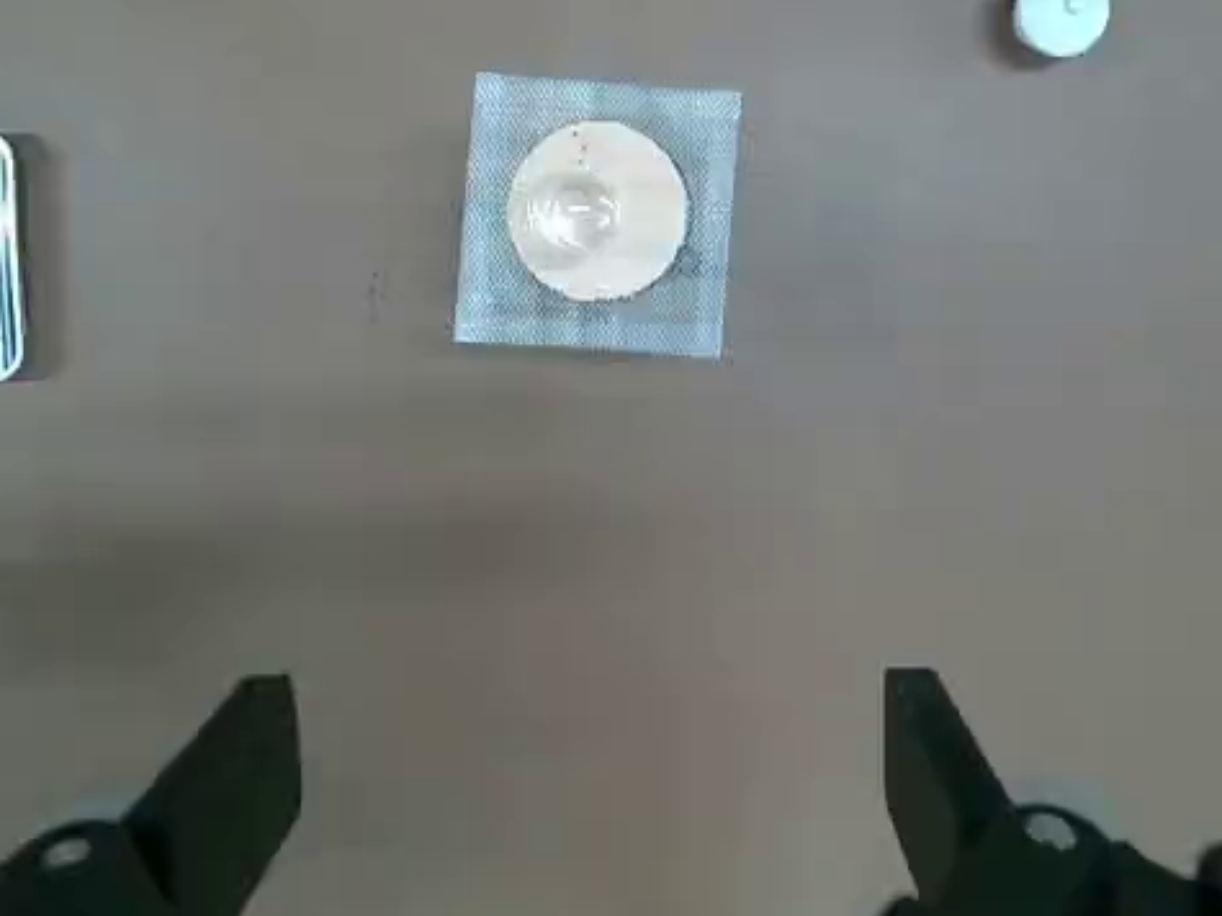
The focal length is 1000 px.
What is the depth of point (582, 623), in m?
0.610
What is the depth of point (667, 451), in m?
0.603
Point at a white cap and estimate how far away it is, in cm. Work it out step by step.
Pixel: (1061, 9)
Edges: (1012, 9), (1110, 9)
Span in the image = 1110 - 1012 = 98 px
True span ~ 5.4 cm
Distance = focal length * true span / span in the image = 1000 * 5.4 / 98 = 55.1 cm
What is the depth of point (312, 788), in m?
0.618
